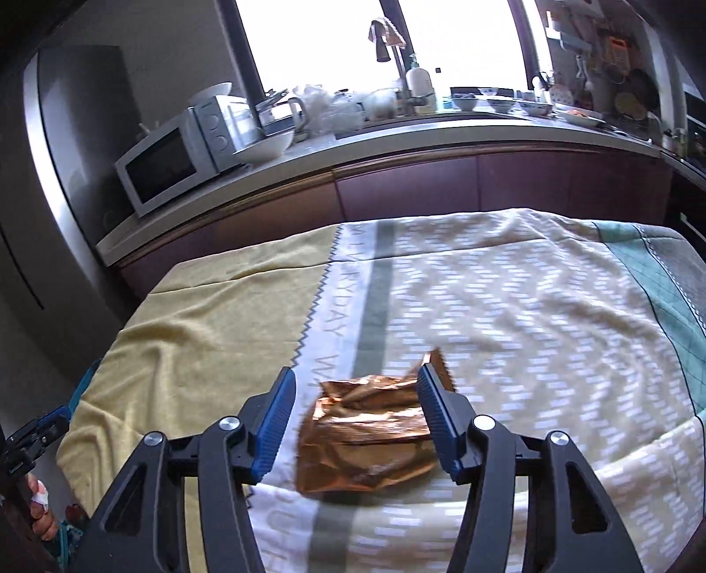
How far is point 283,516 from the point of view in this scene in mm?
121

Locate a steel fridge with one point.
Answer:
(66, 176)

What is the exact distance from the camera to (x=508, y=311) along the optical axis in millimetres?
196

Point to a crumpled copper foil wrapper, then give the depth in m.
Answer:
(366, 437), 0.137 m

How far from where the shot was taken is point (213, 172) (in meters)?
0.65

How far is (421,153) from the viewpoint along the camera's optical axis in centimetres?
51.5

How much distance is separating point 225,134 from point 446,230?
0.70 meters

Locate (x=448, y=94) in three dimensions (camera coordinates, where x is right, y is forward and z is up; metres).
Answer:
(0.384, 0.814, 0.871)

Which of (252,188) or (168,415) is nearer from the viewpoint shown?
(168,415)

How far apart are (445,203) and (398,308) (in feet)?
1.55

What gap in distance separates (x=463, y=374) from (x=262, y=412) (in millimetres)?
136

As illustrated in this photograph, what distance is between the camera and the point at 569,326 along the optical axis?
16.6cm

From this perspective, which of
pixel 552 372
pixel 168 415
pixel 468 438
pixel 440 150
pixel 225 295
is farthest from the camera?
pixel 440 150

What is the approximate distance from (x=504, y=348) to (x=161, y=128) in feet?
3.12

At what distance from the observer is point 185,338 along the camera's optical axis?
267 millimetres

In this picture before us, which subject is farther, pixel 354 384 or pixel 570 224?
pixel 570 224

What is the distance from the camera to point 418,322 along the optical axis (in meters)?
0.21

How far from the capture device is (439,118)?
83.3 centimetres

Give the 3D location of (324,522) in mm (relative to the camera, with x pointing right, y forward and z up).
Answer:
(-17, 115, -121)
